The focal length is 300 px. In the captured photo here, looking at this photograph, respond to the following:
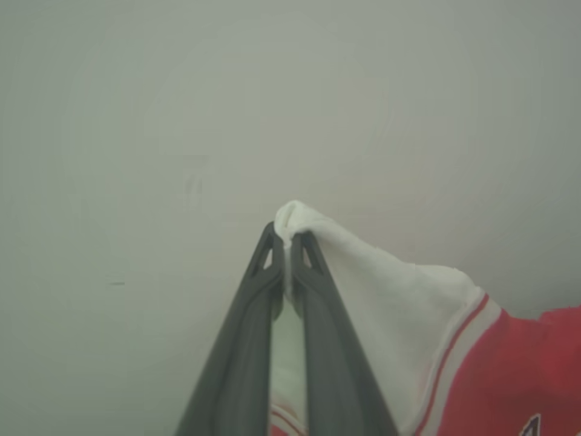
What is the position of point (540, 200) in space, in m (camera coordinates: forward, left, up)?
(0.419, -0.374, 0.025)

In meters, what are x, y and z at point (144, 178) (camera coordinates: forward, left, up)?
(0.318, 0.156, 0.043)

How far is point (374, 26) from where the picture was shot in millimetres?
319

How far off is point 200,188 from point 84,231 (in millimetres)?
132

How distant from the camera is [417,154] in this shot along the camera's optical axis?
36.7cm

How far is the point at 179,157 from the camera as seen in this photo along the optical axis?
0.319 meters

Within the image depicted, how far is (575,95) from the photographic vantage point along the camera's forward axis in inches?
15.28

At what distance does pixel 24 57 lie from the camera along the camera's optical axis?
0.265 metres

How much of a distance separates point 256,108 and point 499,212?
36.8cm

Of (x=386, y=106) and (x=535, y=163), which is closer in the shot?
(x=386, y=106)

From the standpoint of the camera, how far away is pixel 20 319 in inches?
12.94

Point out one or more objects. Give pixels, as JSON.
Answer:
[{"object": "red-and-white striped band", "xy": [459, 338]}]

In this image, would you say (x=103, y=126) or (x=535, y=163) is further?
(x=535, y=163)

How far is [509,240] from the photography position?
1.395ft

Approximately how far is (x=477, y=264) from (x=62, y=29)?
1.873 feet

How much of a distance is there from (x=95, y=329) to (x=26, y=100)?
25.6cm

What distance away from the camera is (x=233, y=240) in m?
0.350

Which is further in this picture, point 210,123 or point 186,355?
point 186,355
